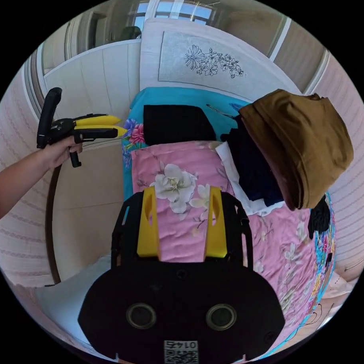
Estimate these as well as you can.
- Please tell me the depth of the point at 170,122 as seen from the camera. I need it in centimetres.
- 46.6 centimetres
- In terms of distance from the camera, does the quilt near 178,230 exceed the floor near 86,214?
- Nope
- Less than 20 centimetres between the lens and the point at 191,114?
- Nope
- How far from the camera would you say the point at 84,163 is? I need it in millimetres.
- 1022 millimetres
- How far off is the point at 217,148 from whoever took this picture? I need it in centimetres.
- 36.9 centimetres
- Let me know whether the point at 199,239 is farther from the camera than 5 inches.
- Yep
